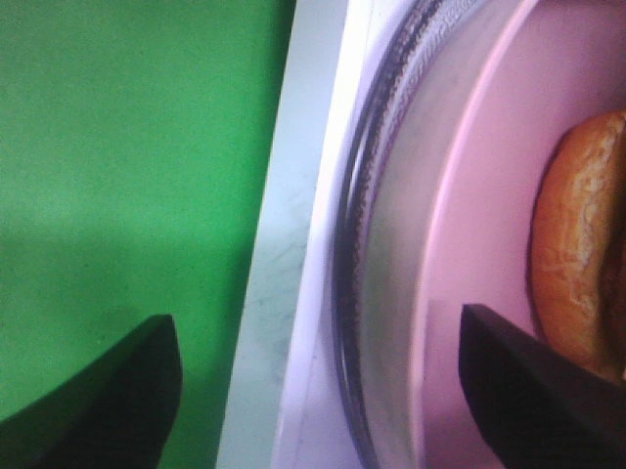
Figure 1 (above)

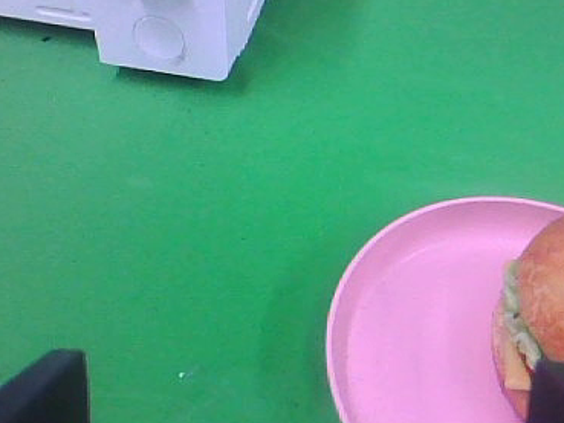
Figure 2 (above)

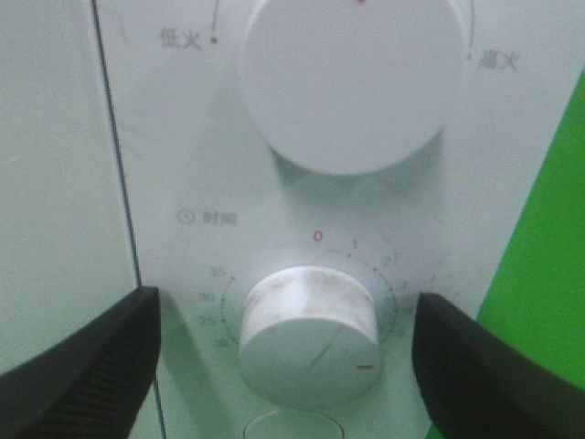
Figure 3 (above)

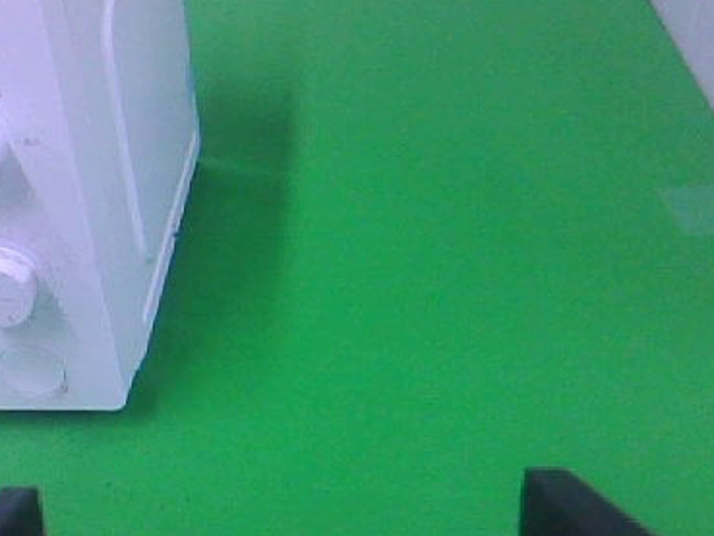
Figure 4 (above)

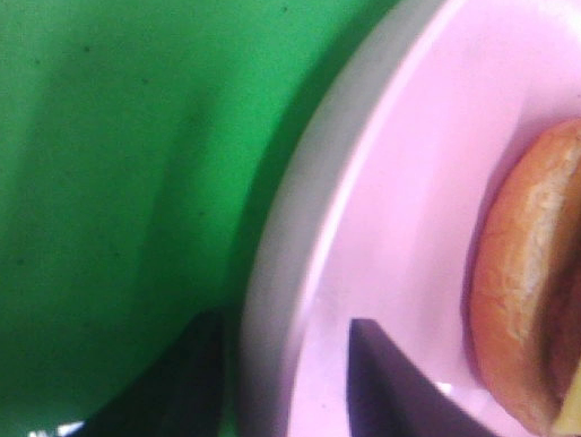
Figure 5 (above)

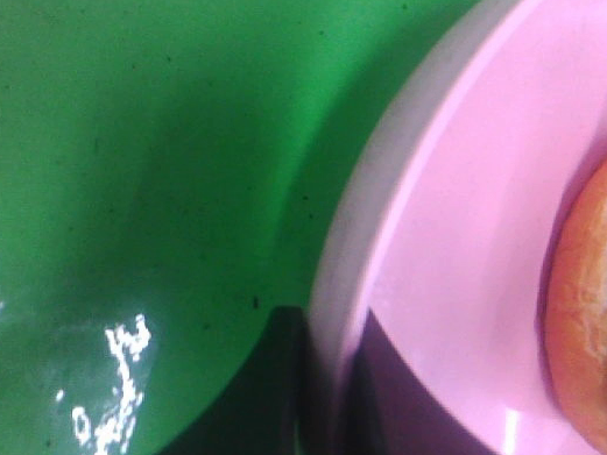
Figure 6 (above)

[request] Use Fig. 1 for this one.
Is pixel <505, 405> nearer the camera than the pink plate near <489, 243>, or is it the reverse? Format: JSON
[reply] {"estimate": "pixel <505, 405>"}
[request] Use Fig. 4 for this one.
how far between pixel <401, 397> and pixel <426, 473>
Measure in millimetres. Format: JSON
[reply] {"estimate_mm": 55}
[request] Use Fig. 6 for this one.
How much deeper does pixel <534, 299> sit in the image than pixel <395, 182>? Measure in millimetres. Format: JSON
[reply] {"estimate_mm": 69}
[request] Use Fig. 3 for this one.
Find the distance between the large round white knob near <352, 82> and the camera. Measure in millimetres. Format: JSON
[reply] {"estimate_mm": 76}
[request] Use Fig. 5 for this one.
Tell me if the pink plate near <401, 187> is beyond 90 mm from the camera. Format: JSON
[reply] {"estimate": true}
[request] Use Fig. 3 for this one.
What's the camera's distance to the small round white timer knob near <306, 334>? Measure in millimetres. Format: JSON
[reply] {"estimate_mm": 110}
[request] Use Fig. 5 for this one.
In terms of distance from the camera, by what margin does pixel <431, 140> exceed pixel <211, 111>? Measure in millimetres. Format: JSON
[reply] {"estimate_mm": 31}
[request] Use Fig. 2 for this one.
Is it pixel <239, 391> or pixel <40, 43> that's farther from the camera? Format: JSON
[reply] {"estimate": "pixel <40, 43>"}
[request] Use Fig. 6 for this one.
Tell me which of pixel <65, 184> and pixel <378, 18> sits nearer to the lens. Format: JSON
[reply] {"estimate": "pixel <65, 184>"}
